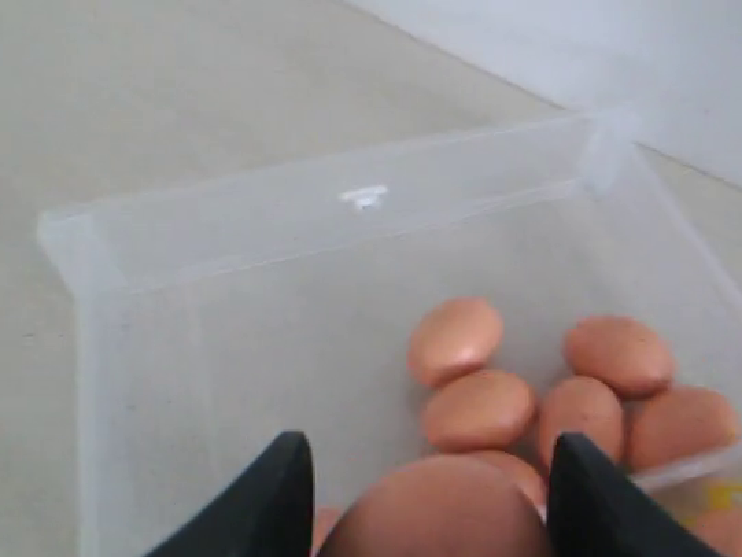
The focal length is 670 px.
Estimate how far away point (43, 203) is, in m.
0.457
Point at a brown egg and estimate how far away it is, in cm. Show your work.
Location: (456, 339)
Endpoints: (407, 358), (501, 318)
Apparent span = sqrt((501 - 407)^2 + (358 - 318)^2) = 102 px
Real span ≈ 5.4 cm
Distance from the camera = focal length * real span / apparent span = 670 * 5.4 / 102 = 35.5 cm
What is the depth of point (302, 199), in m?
0.406
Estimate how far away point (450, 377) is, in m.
0.350
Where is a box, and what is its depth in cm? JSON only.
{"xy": [251, 305], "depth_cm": 40.9}
